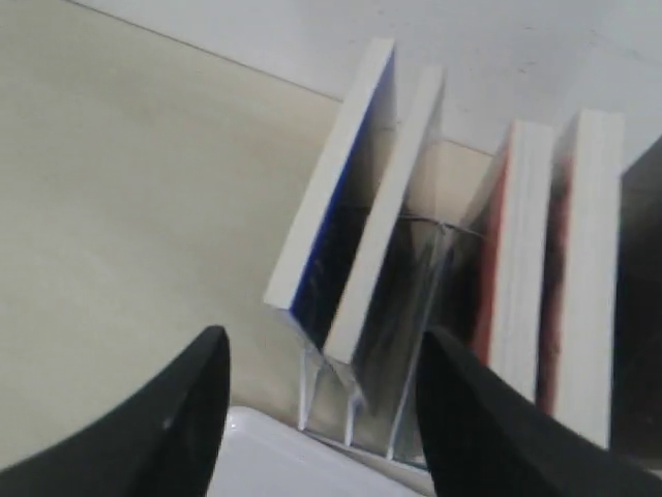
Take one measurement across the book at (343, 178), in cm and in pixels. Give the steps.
Real size ≈ 14.3 cm
Edges: (292, 324), (392, 40)
Size in pixels = sqrt((392 - 292)^2 + (324 - 40)^2) = 301 px
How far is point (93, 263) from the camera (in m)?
0.440
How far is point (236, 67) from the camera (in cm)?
52.0
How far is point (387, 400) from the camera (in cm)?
37.3
